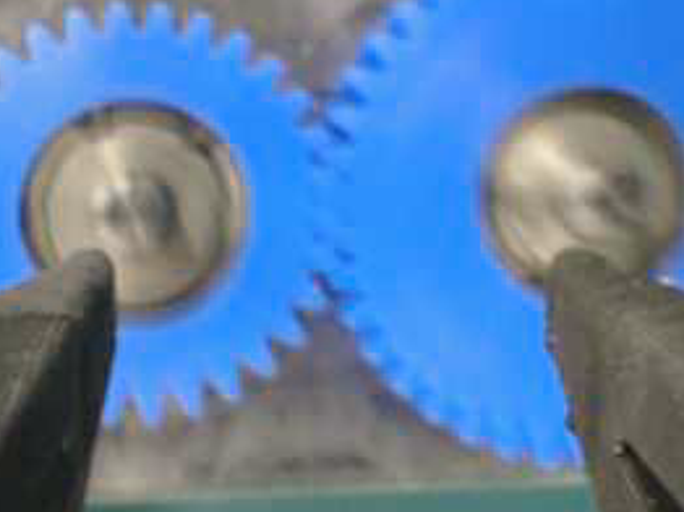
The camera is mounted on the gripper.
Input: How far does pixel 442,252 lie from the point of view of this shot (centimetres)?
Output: 26.6 centimetres
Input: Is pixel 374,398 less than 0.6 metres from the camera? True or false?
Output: true
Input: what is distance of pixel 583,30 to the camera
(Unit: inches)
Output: 10.5 inches
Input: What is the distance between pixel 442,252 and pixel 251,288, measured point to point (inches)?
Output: 1.2 inches
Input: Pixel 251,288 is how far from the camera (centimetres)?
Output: 26.3 centimetres
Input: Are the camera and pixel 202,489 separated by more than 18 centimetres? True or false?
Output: true
